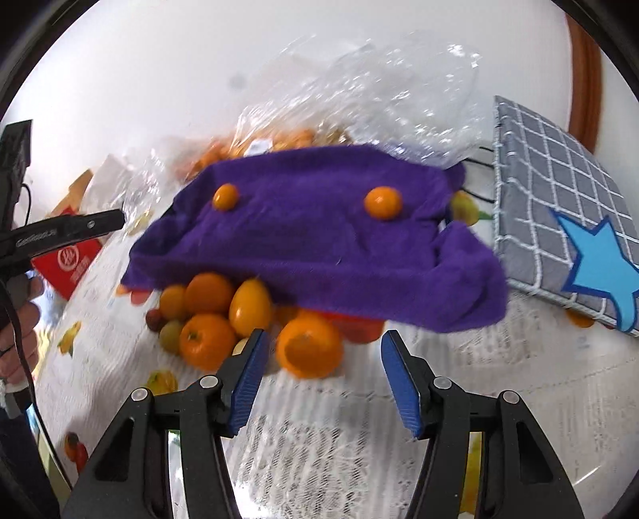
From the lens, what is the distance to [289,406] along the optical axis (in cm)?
13.7

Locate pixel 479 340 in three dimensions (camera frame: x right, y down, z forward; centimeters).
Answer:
(10.5, 4.6, 13.9)

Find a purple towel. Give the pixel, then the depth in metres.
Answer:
[320, 236], 0.225 metres

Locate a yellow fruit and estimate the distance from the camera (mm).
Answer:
(251, 307), 159 mm

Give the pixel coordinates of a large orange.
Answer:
(309, 347)

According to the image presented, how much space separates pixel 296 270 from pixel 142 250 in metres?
0.213

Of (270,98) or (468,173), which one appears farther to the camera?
(270,98)

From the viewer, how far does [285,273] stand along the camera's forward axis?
165mm

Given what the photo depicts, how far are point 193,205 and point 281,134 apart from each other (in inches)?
7.25

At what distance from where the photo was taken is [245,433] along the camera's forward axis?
0.127 metres

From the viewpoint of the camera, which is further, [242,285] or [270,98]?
[270,98]

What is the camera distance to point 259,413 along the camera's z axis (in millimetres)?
136

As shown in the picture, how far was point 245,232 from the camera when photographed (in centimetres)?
25.1

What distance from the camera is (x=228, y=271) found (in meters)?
0.178

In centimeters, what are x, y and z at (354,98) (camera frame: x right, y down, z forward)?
(4.4, -25.6, 29.7)

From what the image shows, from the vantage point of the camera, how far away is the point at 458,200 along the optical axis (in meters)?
0.237

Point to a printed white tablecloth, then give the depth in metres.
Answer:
(359,439), 0.117 metres

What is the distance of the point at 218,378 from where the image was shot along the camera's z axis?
0.074 metres

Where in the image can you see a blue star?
[566,224]

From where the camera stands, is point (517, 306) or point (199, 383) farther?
point (517, 306)

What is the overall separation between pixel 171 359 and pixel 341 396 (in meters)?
0.144

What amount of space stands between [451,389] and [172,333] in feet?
0.616
